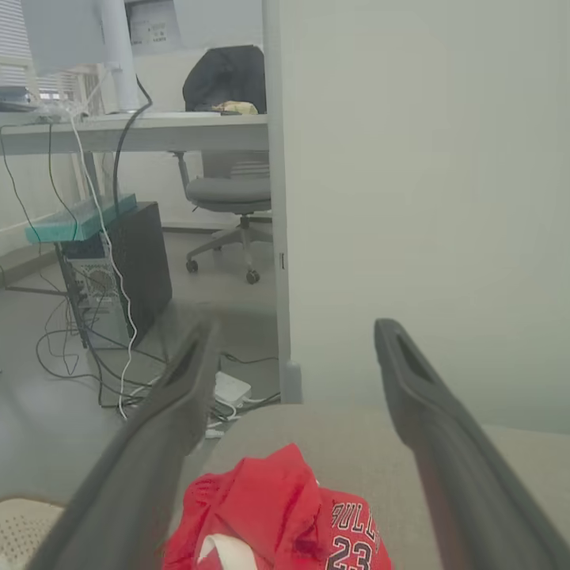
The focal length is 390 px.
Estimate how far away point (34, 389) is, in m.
1.290
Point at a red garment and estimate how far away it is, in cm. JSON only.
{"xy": [305, 525], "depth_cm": 29.7}
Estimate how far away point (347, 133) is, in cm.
68.8
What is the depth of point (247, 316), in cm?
180.9
